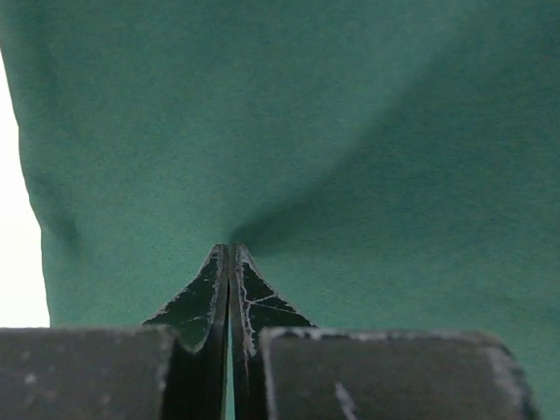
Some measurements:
Operator: How far away does the spot at pixel (559, 300) sit from the point where this was shot?
a. 0.136 meters b. 0.085 meters c. 0.218 meters d. 0.349 meters
Robot: a
Operator: I need the actual distance from the spot at pixel (559, 300) to the spot at pixel (313, 137), not the on-screen one.
a. 0.222 meters b. 0.089 meters c. 0.140 meters
Robot: b
Operator: Of the spot at pixel (70, 272) and the spot at pixel (421, 191), which is a longer way from the camera?
a. the spot at pixel (70, 272) b. the spot at pixel (421, 191)
Robot: a
